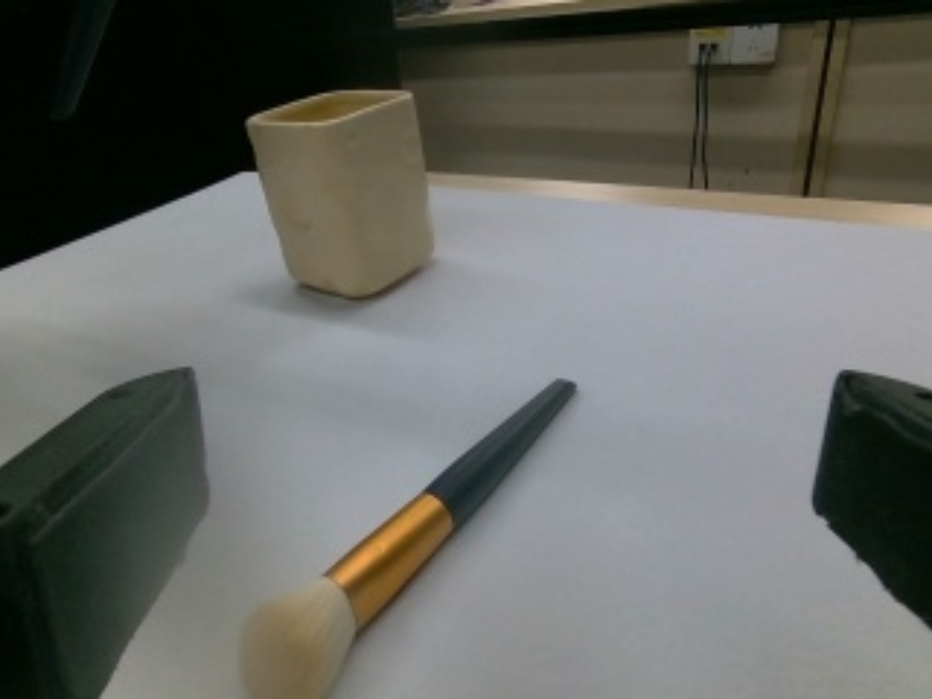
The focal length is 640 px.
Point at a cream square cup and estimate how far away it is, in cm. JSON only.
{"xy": [336, 141], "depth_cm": 33.7}
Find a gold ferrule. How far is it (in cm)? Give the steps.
Position in the image: (394, 551)
Edge pixels: (348, 596), (441, 503)
Size in pixels = √((441 - 348)² + (596 - 503)²) = 132 px
Actual size ≈ 4.3 cm
Depth = focal length · actual size / size in pixels = 640 · 4.3 / 132 = 20.8 cm
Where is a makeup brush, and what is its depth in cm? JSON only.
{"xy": [298, 633], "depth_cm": 16.8}
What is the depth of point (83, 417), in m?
0.07
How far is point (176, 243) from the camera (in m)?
0.53
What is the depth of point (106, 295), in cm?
45.1
